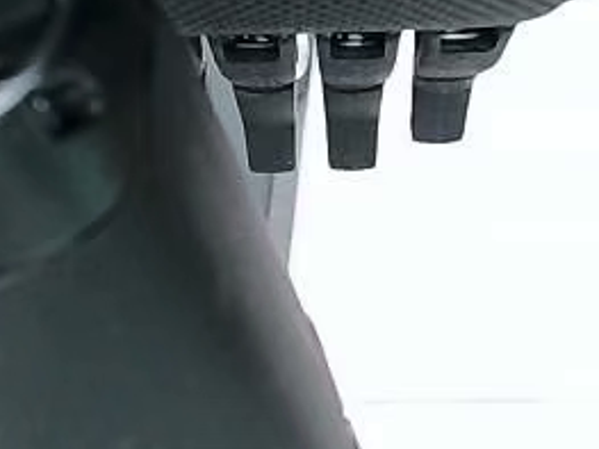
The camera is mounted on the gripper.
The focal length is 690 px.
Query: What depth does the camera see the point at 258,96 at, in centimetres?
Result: 14.5 centimetres
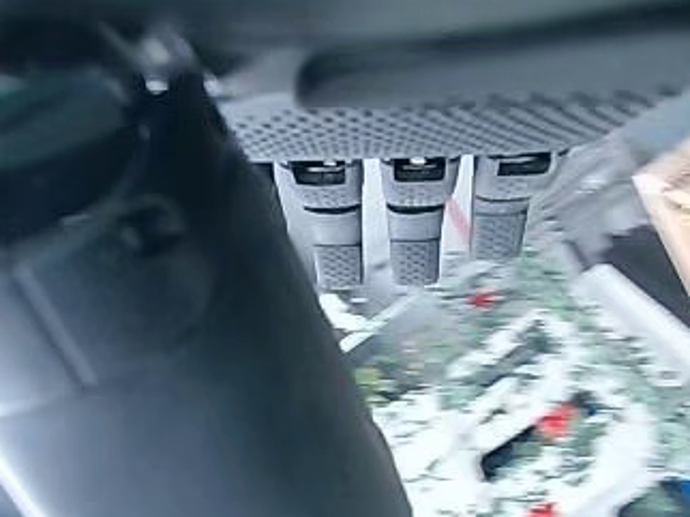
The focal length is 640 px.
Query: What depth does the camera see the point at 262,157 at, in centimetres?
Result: 9.7 centimetres
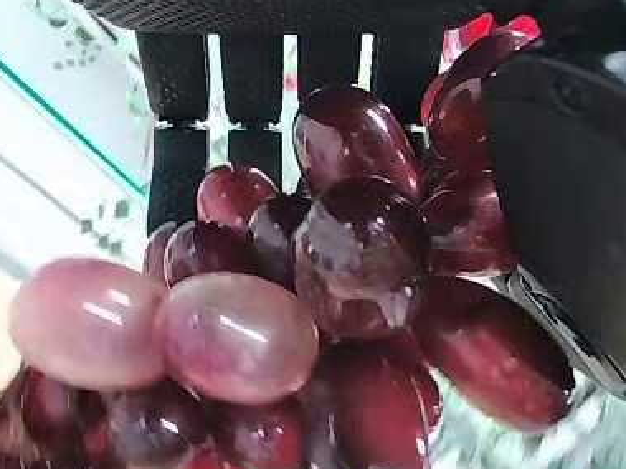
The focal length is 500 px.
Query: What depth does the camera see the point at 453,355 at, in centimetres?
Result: 8.3 centimetres
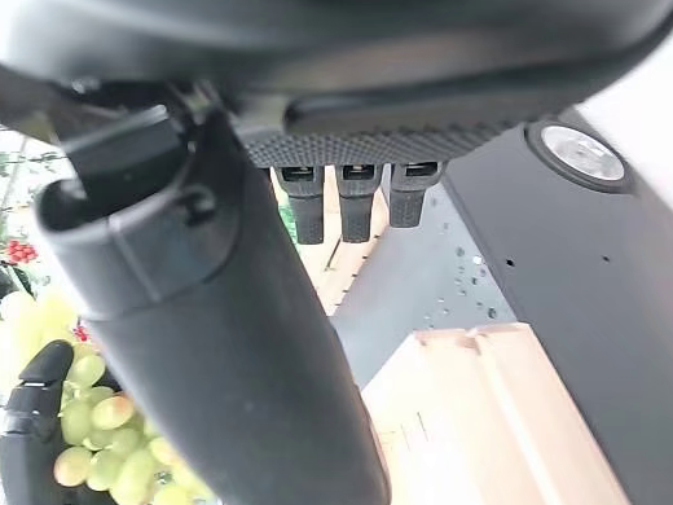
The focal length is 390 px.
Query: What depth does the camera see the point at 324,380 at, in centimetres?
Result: 6.8 centimetres
